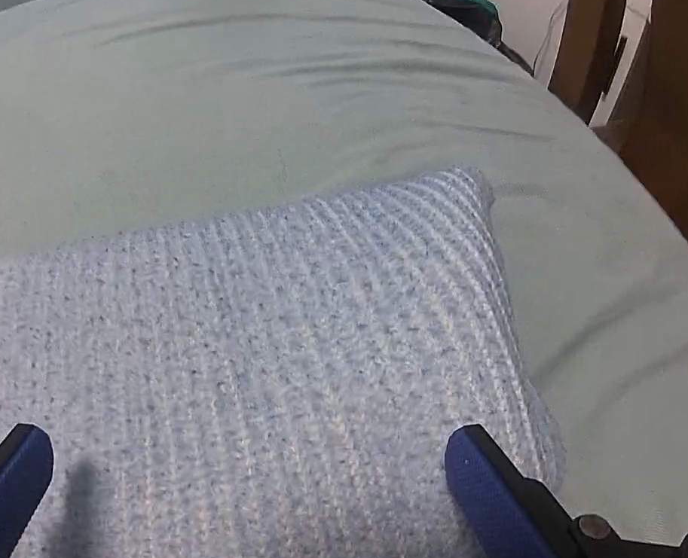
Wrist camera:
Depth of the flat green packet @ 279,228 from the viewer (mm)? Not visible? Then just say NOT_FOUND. NOT_FOUND
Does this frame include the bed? yes
